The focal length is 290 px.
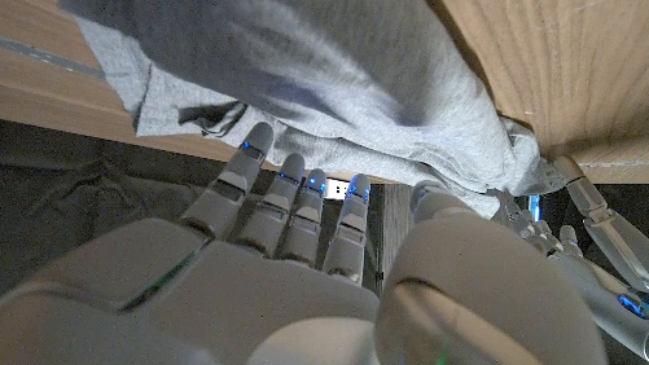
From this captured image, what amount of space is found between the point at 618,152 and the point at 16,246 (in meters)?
0.68

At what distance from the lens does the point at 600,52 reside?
0.14 m

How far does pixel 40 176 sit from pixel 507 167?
20.47 inches

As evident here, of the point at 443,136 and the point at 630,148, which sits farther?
the point at 630,148

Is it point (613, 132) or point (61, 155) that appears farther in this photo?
point (61, 155)

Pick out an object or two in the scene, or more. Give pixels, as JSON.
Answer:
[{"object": "cloth", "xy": [299, 55]}]

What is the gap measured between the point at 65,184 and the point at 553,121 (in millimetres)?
537

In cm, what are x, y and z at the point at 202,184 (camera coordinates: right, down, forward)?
(-22.0, 0.4, 51.4)

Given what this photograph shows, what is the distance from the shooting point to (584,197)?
267 mm

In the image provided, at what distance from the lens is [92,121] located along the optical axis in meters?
0.32

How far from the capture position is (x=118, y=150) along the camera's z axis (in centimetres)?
41.8

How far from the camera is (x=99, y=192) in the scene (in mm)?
396

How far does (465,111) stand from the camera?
139 millimetres

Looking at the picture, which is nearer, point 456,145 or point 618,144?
point 456,145

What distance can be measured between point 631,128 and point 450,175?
140 mm

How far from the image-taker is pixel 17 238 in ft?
1.09

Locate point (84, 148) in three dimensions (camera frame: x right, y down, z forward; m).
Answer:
(-0.328, -0.043, 0.389)

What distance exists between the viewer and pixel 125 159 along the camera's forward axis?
0.42 m
